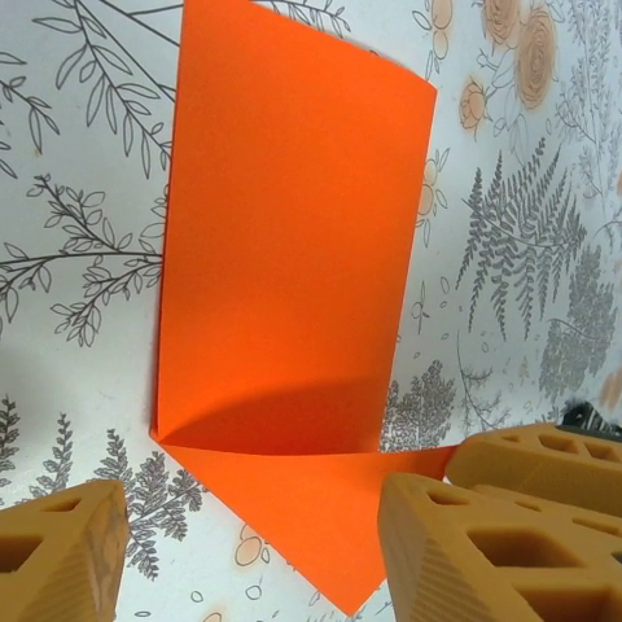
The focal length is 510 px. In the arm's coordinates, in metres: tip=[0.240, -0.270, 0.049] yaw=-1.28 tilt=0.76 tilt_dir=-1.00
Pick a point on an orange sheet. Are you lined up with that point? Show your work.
Orange sheet: at (303, 128)
Spot straight below the gripper: (140, 428)
Error right in the image ~ 0.053 m
Error up in the image ~ 0.071 m
Image right, in the arm's axes = (cos(yaw), sin(yaw)) = (cos(-1.28), sin(-1.28)) = (0.287, -0.958)
Image up, in the arm's axes = (-sin(yaw), cos(yaw)) = (0.958, 0.287)
Move = error right * image right + error up * image up = 0.053 * (0.287, -0.958) + 0.071 * (0.958, 0.287) = (0.083, -0.030) m
Goal = tip + move = (0.240, -0.270) + (0.083, -0.030) = (0.323, -0.300) m
Length of the move = sqrt(0.083**2 + (-0.030)**2) = 0.088 m
Lined up (within 0.02 m)? 0.088 >= 0.02, so no
